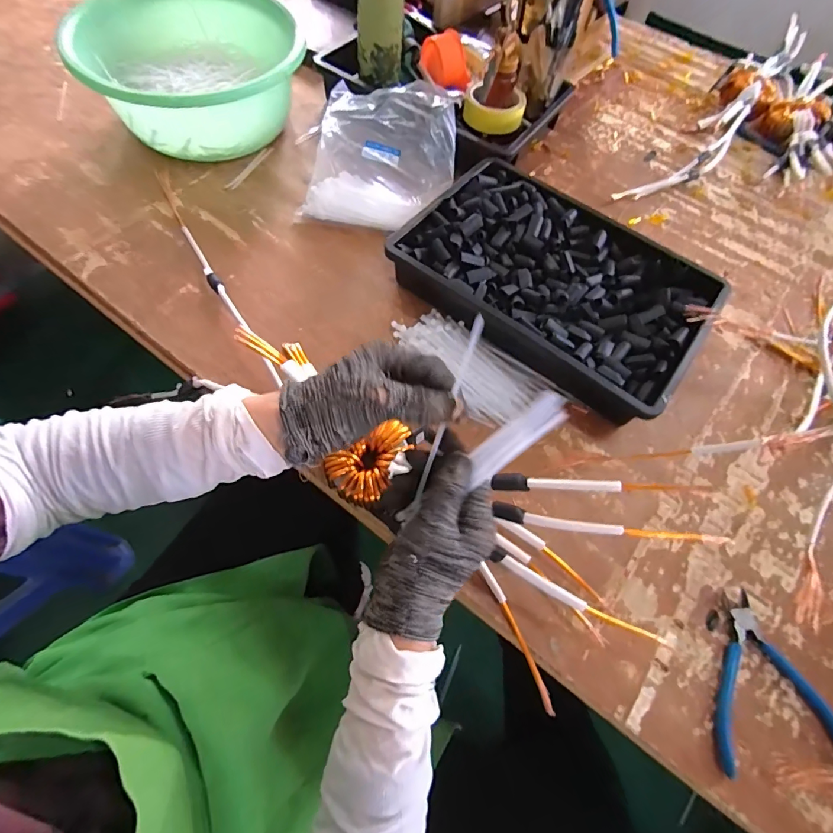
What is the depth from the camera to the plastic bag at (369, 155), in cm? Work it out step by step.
Edges: (315, 156), (454, 155)
True size across the view: about 20.3 cm
Size in the image = sqrt((454 - 315)^2 + (156 - 155)^2) = 139 px
Focal length: about 440 px
Distance from the camera = focal length * true size / size in the image = 440 * 20.3 / 139 = 64.3 cm
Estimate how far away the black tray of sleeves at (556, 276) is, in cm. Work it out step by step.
Edges: (419, 212), (689, 366)
True size across the view: about 39.8 cm
Size in the image = sqrt((689 - 419)^2 + (366 - 212)^2) = 311 px
Distance from the camera = focal length * true size / size in the image = 440 * 39.8 / 311 = 56.3 cm
